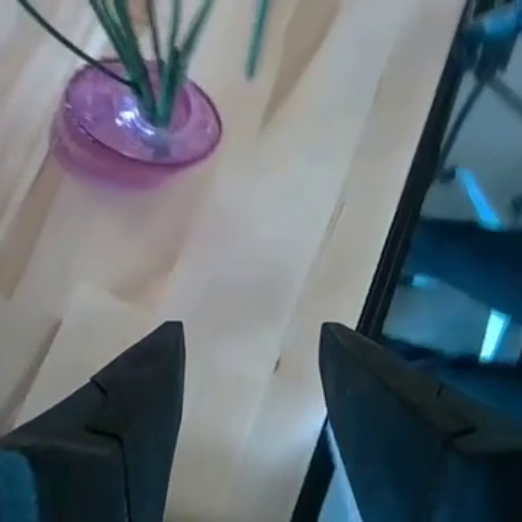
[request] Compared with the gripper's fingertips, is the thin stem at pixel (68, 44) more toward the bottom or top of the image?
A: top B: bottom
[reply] A: top
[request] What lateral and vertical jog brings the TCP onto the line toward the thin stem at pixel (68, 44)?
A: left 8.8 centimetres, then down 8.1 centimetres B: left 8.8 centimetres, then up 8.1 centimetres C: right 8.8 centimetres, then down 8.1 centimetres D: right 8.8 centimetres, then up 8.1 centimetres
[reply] B: left 8.8 centimetres, then up 8.1 centimetres
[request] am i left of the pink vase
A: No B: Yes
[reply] A: No
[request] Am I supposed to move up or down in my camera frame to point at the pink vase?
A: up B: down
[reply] A: up
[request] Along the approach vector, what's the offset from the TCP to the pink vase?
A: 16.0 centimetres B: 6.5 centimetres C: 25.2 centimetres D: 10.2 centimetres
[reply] D: 10.2 centimetres
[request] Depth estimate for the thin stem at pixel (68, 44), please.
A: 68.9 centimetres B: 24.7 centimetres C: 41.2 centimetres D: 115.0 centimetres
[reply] B: 24.7 centimetres
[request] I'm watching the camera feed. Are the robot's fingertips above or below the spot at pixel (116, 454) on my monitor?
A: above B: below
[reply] A: above
